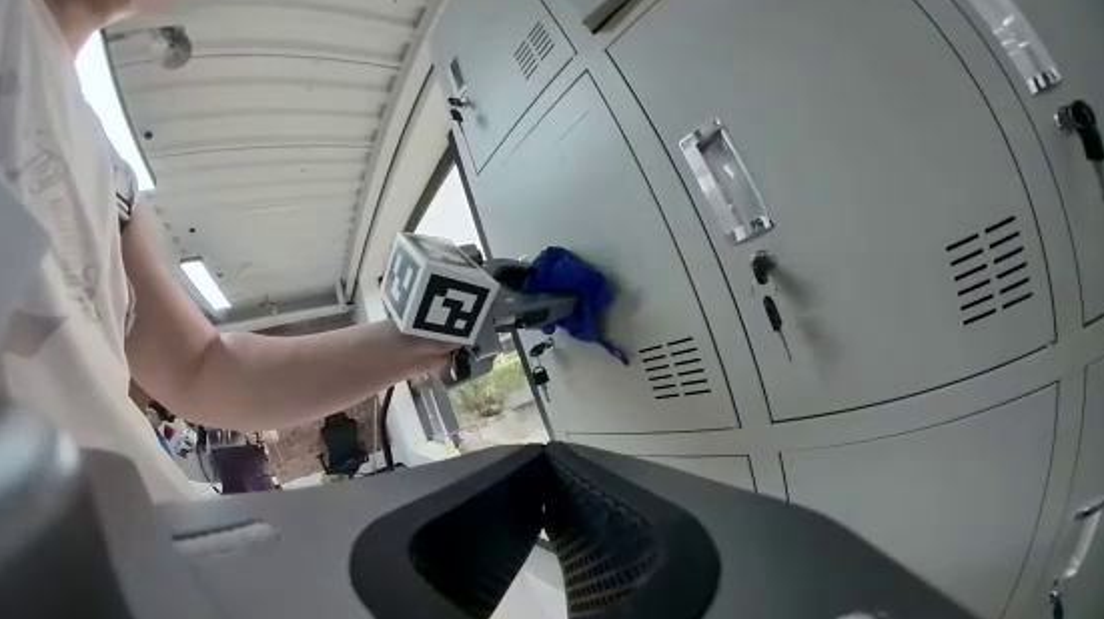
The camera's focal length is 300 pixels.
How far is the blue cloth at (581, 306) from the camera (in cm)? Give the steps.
True size ≈ 7.7 cm
Edges: (571, 334), (596, 270)
Size in the image = √((596 − 571)² + (334 − 270)²) = 69 px
Distance from the camera = focal length × true size ÷ size in the image = 300 × 7.7 ÷ 69 = 33.5 cm
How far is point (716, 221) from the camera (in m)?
0.239
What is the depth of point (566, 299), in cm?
31.7
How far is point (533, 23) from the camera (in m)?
0.336
